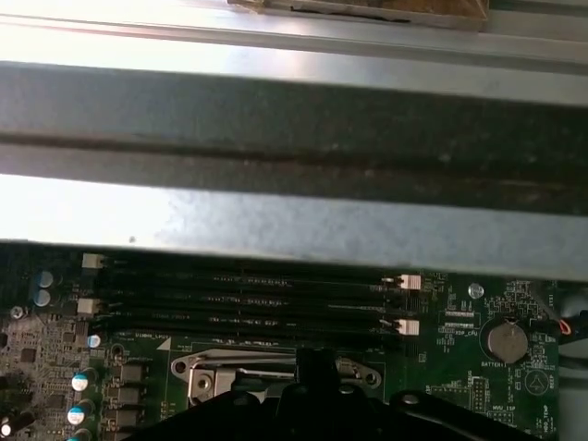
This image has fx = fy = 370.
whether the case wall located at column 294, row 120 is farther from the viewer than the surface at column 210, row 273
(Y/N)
N.

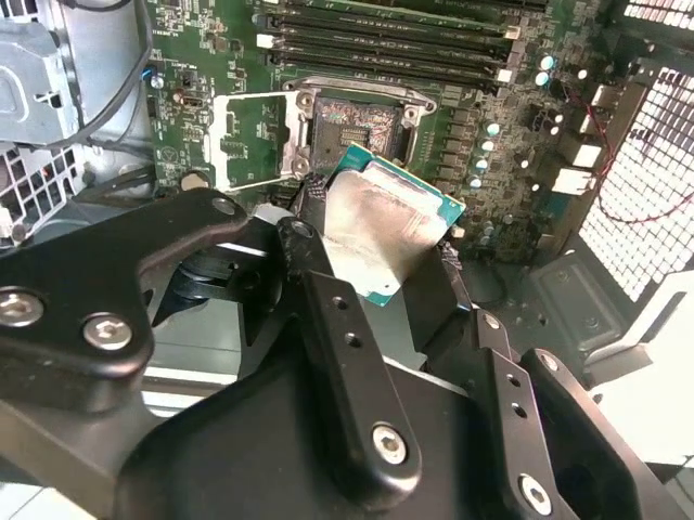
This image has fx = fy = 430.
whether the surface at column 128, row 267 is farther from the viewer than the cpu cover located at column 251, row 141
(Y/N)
N.

